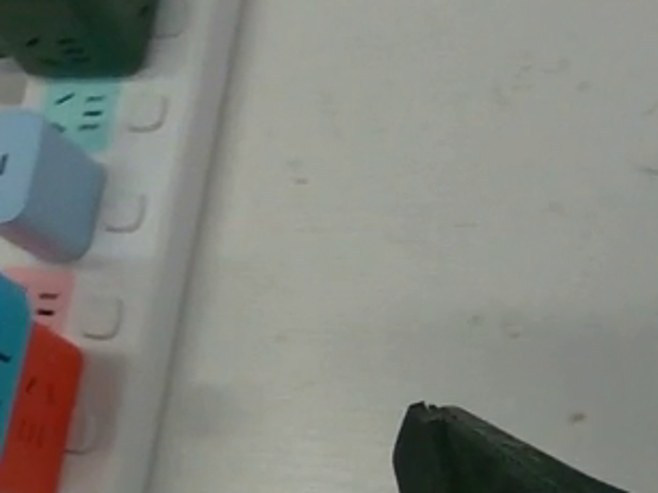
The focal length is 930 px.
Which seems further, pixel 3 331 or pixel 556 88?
pixel 556 88

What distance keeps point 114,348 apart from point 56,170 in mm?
67

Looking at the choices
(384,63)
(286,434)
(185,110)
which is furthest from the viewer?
(384,63)

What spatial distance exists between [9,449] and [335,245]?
14.4 centimetres

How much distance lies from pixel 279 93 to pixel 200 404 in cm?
13.1

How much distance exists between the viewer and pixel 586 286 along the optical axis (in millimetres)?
333

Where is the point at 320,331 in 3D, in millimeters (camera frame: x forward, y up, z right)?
(345, -31, -4)

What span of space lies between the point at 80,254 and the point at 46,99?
7.6cm

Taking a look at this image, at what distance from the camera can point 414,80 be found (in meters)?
0.376

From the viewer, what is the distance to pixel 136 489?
0.320m

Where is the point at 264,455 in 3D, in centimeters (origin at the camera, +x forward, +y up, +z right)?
(33.1, -7.5, -2.4)

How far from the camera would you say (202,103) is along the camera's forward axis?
0.370m

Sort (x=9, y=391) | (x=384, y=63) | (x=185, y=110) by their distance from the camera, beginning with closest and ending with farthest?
(x=9, y=391) → (x=185, y=110) → (x=384, y=63)

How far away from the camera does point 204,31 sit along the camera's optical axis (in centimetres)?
37.0

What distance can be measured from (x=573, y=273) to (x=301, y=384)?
0.100 metres

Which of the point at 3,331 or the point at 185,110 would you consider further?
the point at 185,110

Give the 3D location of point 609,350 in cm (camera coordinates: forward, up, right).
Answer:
(32.4, -3.5, 9.0)

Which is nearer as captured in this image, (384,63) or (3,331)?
(3,331)

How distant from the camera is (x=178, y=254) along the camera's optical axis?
1.145 feet

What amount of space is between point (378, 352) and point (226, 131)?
0.372ft

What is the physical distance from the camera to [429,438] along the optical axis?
0.140m

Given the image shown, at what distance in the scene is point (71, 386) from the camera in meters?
0.313

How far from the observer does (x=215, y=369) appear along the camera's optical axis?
0.347 meters
